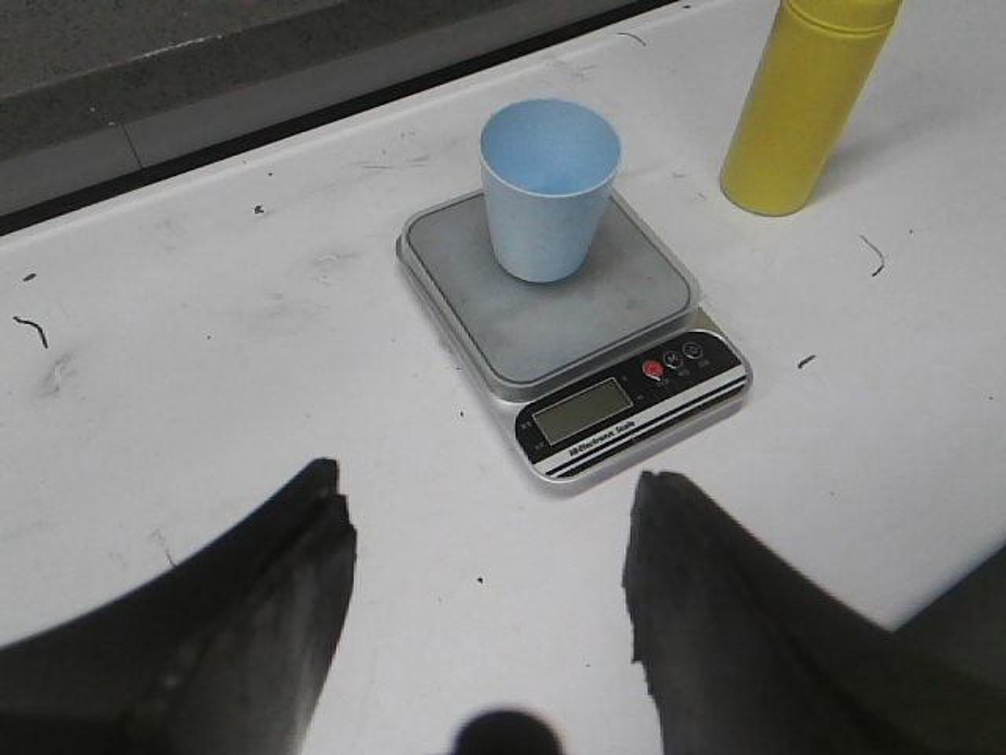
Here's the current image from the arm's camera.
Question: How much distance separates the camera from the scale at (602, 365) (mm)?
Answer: 438 millimeters.

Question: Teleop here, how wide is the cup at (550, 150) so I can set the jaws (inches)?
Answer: 2.6 inches.

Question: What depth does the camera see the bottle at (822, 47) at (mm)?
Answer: 436 millimeters.

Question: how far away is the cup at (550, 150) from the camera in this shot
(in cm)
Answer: 43.5 centimeters.

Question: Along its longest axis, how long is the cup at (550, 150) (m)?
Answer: 0.099 meters.

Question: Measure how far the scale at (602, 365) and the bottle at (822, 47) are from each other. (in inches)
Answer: 8.5 inches.

